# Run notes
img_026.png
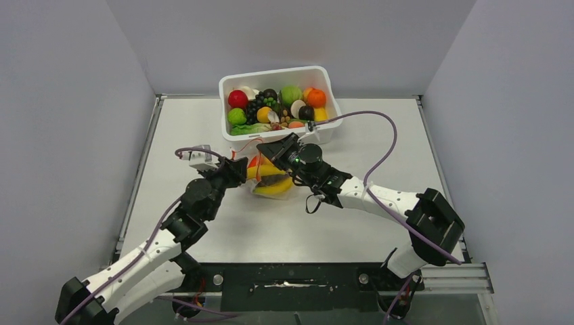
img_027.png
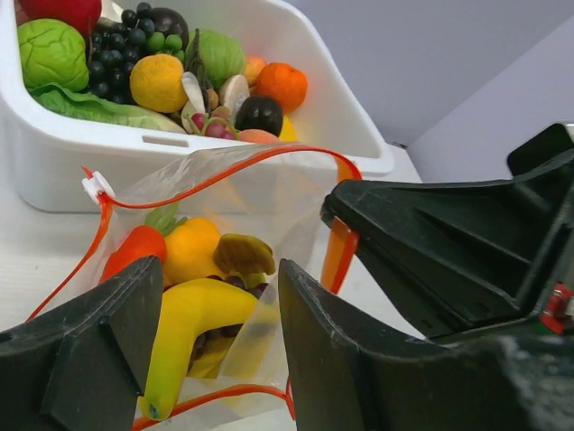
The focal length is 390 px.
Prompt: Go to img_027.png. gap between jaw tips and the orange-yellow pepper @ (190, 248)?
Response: 158 mm.

